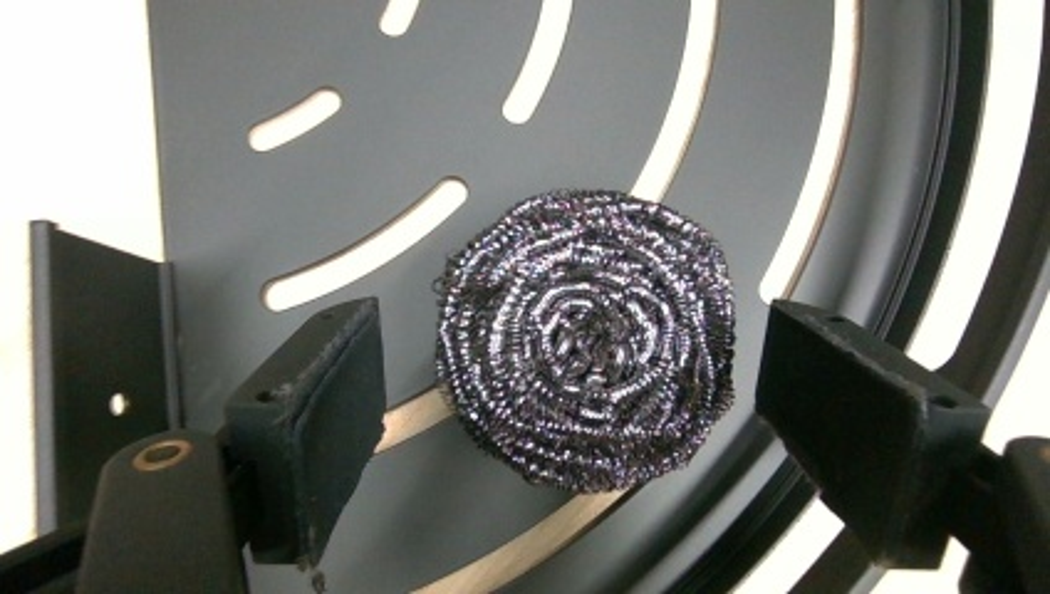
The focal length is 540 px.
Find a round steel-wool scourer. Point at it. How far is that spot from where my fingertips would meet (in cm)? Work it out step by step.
Where the fingertips would meet: at (571, 332), depth ~ 11.4 cm
Round steel-wool scourer: at (585, 327), depth ~ 9.3 cm
Forward = object depth - fingertip depth = 9.3 - 11.4 = -2.1 cm
Right of the fingertips ~ 0.1 cm
Down from the fingertips ~ -0.2 cm
Straight-line distance = sqrt(forward**2 + right**2 + down**2) = sqrt((-2.1)**2 + 0.1**2 + (-0.2)**2) = 2.1 cm
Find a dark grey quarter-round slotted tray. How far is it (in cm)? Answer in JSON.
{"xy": [271, 209], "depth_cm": 13.6}
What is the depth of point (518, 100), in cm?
14.3
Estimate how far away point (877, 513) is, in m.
0.071
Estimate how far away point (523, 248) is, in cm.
9.8
